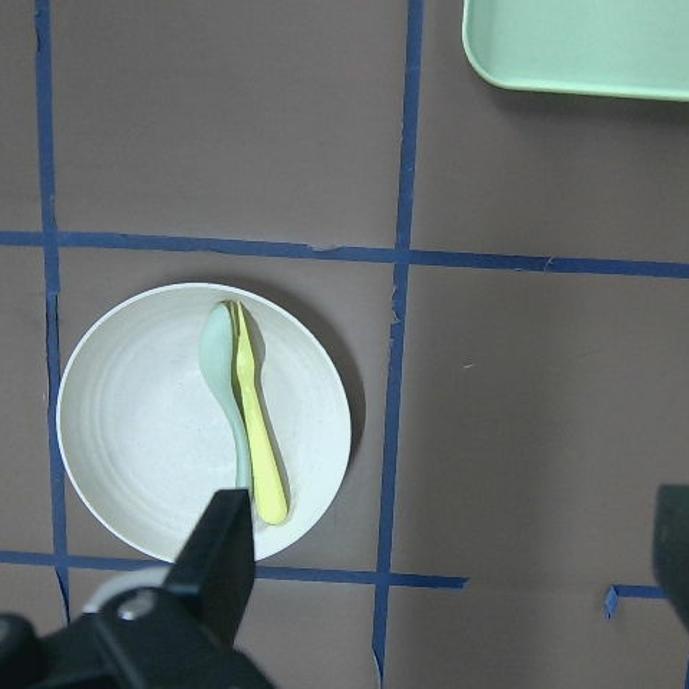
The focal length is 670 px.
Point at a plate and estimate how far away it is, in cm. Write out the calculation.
Pixel: (148, 451)
Opposite edges: (58, 423), (349, 419)
Size in the image = √((349 − 58)² + (423 − 419)²) = 291 px
Actual size ≈ 19.8 cm
Depth = focal length × actual size / size in the image = 670 × 19.8 / 291 = 45.6 cm
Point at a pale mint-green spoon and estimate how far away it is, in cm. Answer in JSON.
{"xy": [217, 343], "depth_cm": 45.1}
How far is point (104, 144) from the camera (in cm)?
44.5
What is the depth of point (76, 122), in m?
0.44
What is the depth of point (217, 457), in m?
0.49
